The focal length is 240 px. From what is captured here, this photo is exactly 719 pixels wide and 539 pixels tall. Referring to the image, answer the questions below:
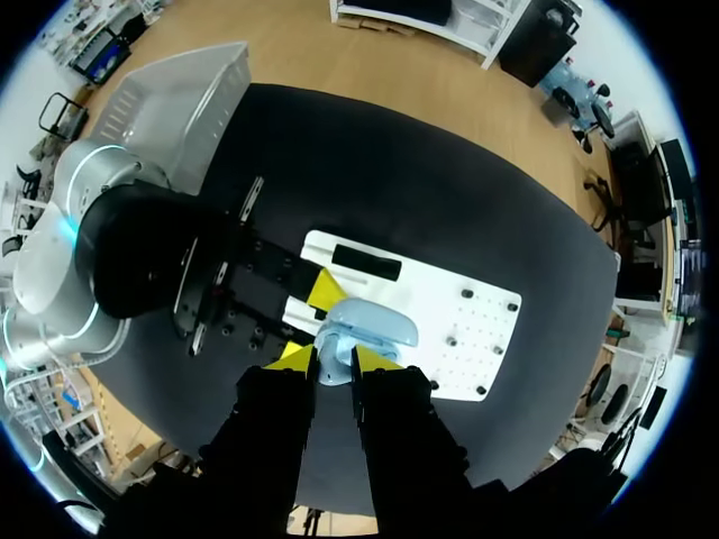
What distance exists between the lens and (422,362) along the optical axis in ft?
0.846

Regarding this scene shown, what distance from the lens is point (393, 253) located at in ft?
0.874

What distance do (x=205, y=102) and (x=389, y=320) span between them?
0.294 metres

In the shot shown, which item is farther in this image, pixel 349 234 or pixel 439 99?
pixel 439 99

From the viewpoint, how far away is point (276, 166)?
0.270m

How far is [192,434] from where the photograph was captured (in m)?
0.260

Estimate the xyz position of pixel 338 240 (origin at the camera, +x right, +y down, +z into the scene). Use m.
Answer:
(-0.006, -0.024, 0.263)

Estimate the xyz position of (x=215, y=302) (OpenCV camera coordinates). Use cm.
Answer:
(-8.0, 2.5, 13.0)

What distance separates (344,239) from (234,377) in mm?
229

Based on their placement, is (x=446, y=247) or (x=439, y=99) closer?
(x=446, y=247)

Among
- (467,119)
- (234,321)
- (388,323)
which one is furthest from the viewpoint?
(467,119)

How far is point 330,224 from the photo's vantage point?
10.54 inches

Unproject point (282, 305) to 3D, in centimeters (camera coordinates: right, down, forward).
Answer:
(-7.1, 5.0, 26.5)

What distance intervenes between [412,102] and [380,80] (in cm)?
23.4

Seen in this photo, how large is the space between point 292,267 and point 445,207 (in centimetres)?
21.7

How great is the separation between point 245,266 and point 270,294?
5.50 inches

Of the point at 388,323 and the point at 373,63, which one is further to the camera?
the point at 373,63

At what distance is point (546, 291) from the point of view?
0.263 m

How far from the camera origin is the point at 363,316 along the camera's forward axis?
11.0 centimetres

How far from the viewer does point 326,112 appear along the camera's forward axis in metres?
0.272

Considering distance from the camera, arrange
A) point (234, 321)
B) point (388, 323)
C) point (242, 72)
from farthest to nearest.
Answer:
1. point (242, 72)
2. point (234, 321)
3. point (388, 323)

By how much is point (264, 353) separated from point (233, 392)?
0.204m

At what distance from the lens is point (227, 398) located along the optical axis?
0.860ft
